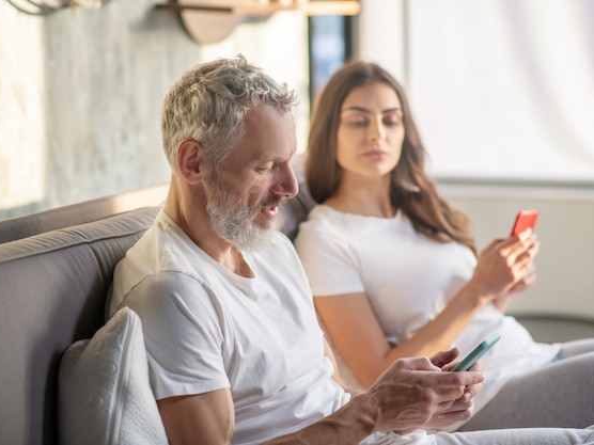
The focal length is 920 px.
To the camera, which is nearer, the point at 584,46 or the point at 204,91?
the point at 204,91

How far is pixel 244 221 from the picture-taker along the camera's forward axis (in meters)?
1.56

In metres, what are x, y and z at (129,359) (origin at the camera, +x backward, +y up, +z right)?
(-1.33, -0.20, -0.24)

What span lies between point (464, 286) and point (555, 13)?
176 centimetres

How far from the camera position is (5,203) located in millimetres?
2111

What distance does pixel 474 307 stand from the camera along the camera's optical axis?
2187mm

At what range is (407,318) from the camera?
2247 mm

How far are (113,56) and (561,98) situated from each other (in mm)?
1971

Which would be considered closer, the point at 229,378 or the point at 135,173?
the point at 229,378

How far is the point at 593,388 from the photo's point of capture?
6.66 ft

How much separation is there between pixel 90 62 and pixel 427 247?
1001mm

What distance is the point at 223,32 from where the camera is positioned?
3.01 metres

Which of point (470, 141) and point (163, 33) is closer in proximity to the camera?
point (163, 33)

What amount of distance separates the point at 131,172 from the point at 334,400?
1.15m

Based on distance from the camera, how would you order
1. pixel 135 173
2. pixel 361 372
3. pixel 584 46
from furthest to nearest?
pixel 584 46 > pixel 135 173 > pixel 361 372

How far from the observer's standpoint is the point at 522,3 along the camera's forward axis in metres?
3.68

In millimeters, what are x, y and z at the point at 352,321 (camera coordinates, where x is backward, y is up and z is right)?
(-2122, -230, 128)

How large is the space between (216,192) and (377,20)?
8.50 ft

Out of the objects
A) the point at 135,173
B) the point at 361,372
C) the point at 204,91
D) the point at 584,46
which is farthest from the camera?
the point at 584,46

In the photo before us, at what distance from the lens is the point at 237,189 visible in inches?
61.2

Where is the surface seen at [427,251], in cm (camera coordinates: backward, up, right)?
(-236, -7, 34)

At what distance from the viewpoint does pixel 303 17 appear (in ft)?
11.9

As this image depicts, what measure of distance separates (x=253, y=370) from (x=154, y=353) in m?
0.21
